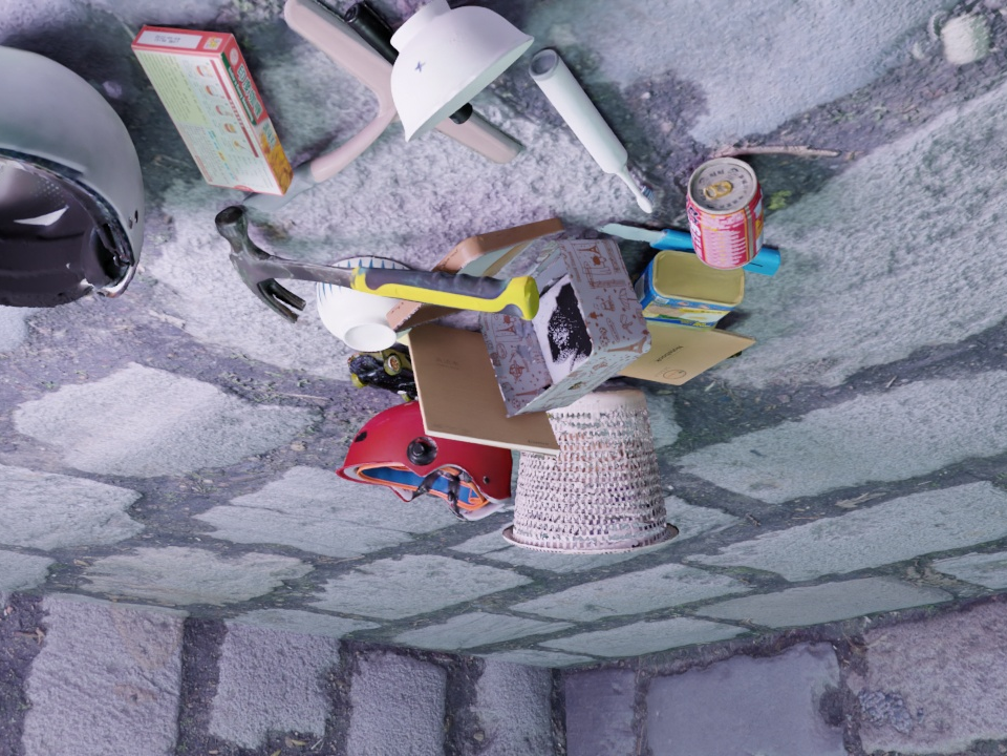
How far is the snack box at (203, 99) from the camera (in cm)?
77.5
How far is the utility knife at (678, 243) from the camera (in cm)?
97.7
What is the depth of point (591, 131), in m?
0.812
